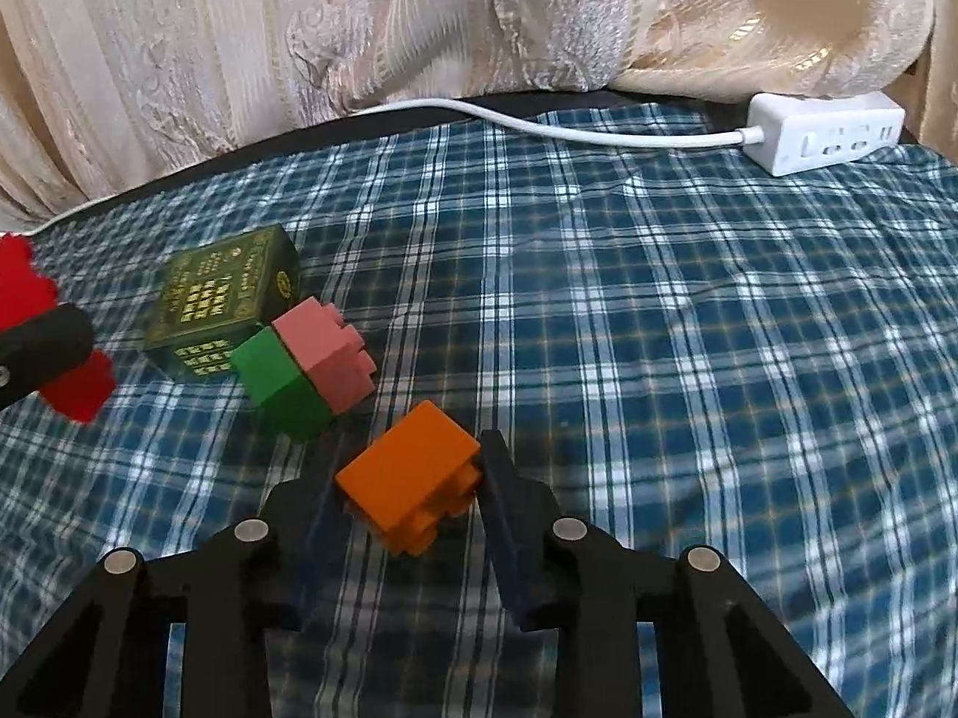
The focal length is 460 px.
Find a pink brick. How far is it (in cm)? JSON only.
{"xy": [328, 350], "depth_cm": 15.4}
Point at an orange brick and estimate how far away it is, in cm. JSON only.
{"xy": [413, 477], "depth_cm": 10.1}
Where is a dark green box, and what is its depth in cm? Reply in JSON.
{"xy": [229, 287], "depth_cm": 19.1}
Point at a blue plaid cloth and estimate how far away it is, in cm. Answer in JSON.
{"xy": [742, 360], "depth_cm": 14.2}
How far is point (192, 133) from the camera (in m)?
0.369
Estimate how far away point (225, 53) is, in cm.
30.1
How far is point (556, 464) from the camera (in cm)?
14.0
